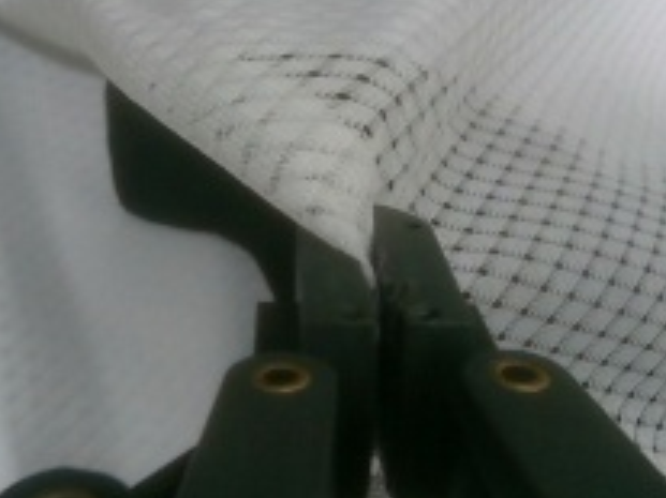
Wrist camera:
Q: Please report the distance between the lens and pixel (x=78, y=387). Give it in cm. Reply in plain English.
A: Close to 19.8 centimeters.
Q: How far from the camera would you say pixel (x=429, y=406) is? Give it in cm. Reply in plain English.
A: Roughly 8.2 centimeters.
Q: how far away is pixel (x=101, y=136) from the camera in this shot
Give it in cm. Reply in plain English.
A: Its depth is about 22.5 centimeters.
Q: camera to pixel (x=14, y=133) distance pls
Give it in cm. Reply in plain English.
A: Estimated at 21.6 centimeters.
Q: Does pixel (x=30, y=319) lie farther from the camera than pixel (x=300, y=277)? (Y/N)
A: Y
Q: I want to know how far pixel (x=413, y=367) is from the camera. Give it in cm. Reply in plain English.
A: The camera is 8.2 centimeters from pixel (x=413, y=367).
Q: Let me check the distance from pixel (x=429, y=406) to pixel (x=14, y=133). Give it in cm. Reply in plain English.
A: It's about 18.4 centimeters.
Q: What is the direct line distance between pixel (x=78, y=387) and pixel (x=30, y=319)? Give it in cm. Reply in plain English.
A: I'd say 2.5 centimeters.
